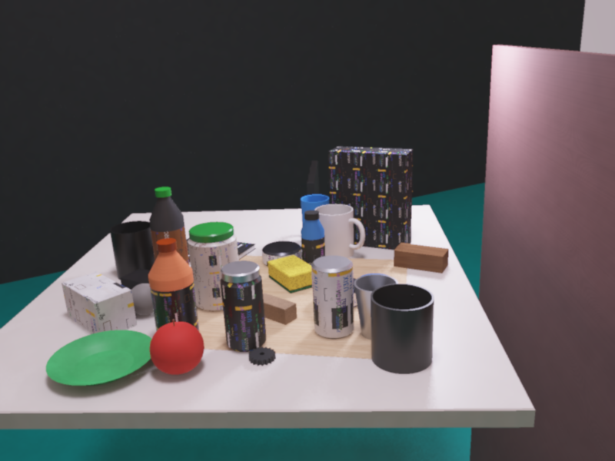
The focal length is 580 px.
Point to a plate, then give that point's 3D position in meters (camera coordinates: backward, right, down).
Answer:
[99, 358], at (-0.896, -0.323, 0.199)

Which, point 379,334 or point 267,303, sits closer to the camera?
point 379,334

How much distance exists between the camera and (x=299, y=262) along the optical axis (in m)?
1.149

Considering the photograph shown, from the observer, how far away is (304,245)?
3.837 feet

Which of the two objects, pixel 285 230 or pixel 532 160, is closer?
pixel 532 160

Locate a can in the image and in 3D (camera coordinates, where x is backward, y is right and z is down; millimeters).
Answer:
(280, 250), at (-1218, -56, 43)

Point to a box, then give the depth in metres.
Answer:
(374, 192), 1.265 metres

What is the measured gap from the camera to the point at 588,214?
92.2 centimetres

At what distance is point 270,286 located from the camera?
1.131m

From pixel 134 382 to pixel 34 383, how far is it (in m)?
0.151

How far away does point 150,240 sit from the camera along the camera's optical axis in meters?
1.187

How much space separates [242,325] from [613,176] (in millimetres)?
587

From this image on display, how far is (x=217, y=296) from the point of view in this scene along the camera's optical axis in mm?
1024

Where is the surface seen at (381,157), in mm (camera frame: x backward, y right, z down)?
(-1233, 159, -155)

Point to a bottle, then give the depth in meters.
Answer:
(172, 286), 0.882 meters

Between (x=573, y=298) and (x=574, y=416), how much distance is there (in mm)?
207

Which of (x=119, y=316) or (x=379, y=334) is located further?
(x=119, y=316)

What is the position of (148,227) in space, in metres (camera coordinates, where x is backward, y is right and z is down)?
(-1.222, -0.337, -0.007)

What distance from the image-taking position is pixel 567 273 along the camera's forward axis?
1.014m

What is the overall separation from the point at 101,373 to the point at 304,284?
1.336ft

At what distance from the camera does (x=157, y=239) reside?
1128 mm
